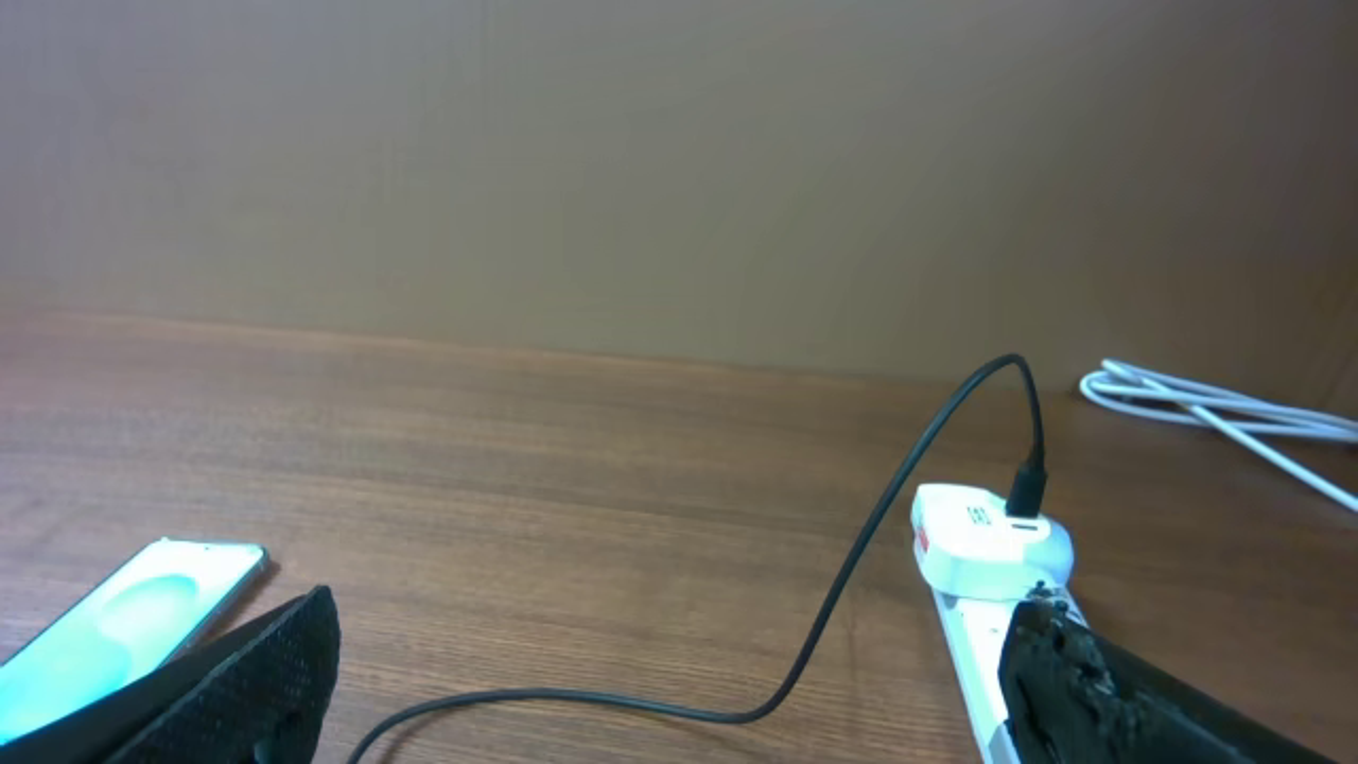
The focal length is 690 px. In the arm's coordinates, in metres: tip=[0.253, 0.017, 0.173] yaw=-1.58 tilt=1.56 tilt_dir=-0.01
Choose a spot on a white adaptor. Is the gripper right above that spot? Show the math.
White adaptor: at (998, 559)
Where the gripper would land: below the picture
Error right in the picture: about 0.160 m
Error up in the picture: about 0.187 m
Picture right, in the arm's axes = (cos(yaw), sin(yaw)) = (cos(-1.58), sin(-1.58)) = (-0.009, -1.000)
Picture up, in the arm's axes = (-sin(yaw), cos(yaw)) = (1.000, -0.009)
Move = error right * picture right + error up * picture up = 0.160 * (-0.009, -1.000) + 0.187 * (1.000, -0.009) = (0.186, -0.162) m
New position = tip + move = (0.253, 0.017) + (0.186, -0.162) = (0.439, -0.145) m
Length of the move = sqrt(0.186^2 + (-0.162)^2) = 0.247 m
Lined up (within 0.02 m)? 0.247 >= 0.02, so no
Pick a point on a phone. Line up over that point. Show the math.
Phone: at (138, 618)
Where the gripper would land: below the picture
Error right in the picture: about -0.243 m
Error up in the picture: about 0.169 m
Picture right, in the arm's axes = (cos(yaw), sin(yaw)) = (cos(-1.58), sin(-1.58)) = (-0.009, -1.000)
Picture up, in the arm's axes = (-sin(yaw), cos(yaw)) = (1.000, -0.009)
Move = error right * picture right + error up * picture up = -0.243 * (-0.009, -1.000) + 0.169 * (1.000, -0.009) = (0.171, 0.241) m
New position = tip + move = (0.253, 0.017) + (0.171, 0.241) = (0.424, 0.258) m
Length of the move = sqrt(0.171^2 + 0.241^2) = 0.296 m
Lined up before the move (within 0.02 m)? 0.296 >= 0.02, so no
